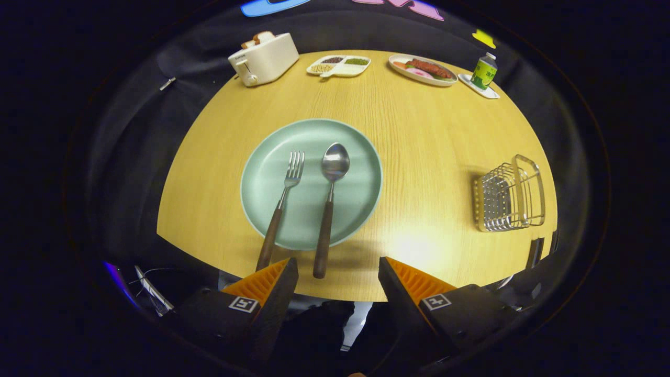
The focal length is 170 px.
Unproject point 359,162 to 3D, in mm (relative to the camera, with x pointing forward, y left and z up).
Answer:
(241, -29, 54)

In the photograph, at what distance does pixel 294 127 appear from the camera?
0.839ft

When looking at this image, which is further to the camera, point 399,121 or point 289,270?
point 399,121

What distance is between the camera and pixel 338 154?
0.805ft

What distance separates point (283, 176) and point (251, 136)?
14.1 cm

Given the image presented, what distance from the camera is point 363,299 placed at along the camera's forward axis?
19.2 centimetres

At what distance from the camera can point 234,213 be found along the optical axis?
0.25m

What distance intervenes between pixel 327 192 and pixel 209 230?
236 mm

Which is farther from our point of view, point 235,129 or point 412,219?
point 235,129

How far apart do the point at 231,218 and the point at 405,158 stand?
0.989 ft

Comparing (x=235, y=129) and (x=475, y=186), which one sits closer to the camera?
(x=475, y=186)

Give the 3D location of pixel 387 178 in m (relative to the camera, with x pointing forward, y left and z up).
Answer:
(0.238, -0.068, 0.027)

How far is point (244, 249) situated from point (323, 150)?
0.22 meters

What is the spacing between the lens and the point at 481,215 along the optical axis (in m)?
0.19

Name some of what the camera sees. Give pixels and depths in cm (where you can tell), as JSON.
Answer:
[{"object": "fork", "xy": [282, 202], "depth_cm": 22.3}, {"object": "spoon", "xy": [328, 202], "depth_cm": 22.1}, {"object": "pale green plate", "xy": [261, 177], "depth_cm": 24.9}, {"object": "wooden table", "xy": [419, 136], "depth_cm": 25.4}, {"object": "small green bottle", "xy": [484, 70]}, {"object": "white toaster", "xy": [264, 58]}]

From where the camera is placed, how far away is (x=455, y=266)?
18.6 cm

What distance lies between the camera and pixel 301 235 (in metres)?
0.22

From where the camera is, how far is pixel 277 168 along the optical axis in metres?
0.25
